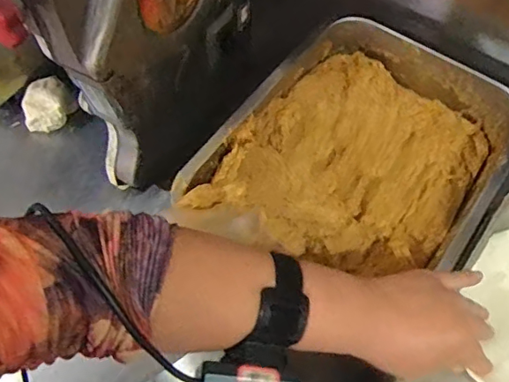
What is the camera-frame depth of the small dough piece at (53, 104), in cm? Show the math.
Opposite edges: (21, 105), (78, 105)
Physical size parallel to the image plane ≈ 7.7 cm
Size in pixels = 78 - 21 = 57 px
Focal length ≈ 530 px
Distance from the camera = focal length * physical size / size in pixels = 530 * 7.7 / 57 = 71.6 cm
